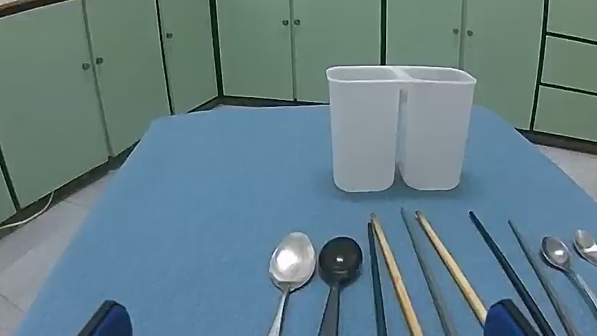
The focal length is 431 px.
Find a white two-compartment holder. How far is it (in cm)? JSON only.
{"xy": [400, 129], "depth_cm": 43.2}
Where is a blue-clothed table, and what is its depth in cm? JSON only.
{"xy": [202, 233], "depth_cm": 39.5}
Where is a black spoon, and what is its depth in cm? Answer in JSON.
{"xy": [332, 303], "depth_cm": 30.0}
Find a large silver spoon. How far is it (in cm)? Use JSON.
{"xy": [282, 317], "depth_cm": 29.6}
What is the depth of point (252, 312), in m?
0.304
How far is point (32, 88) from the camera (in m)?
1.268
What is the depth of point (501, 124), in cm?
62.7
